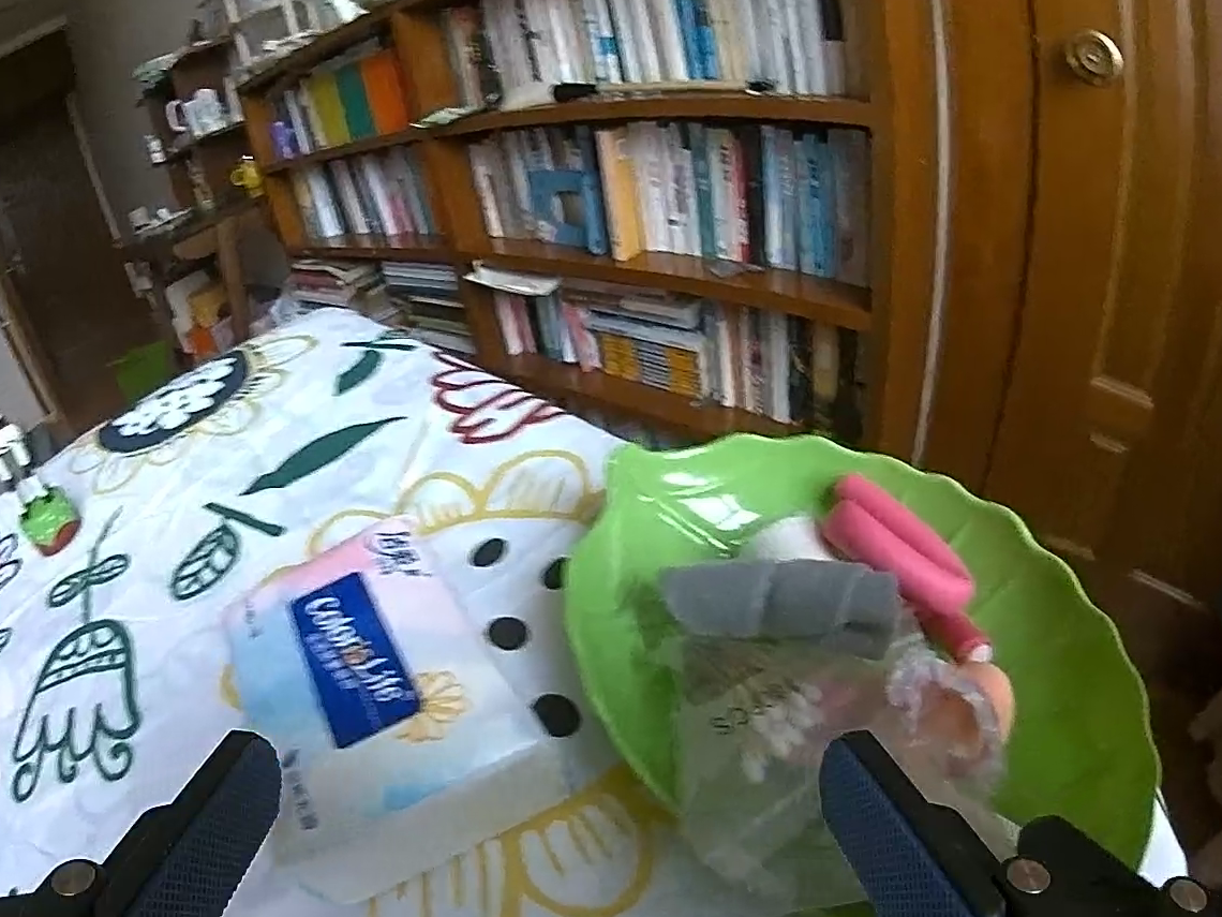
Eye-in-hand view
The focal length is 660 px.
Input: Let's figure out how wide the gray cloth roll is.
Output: about 2.5 centimetres
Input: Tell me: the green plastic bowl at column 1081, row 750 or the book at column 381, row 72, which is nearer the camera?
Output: the green plastic bowl
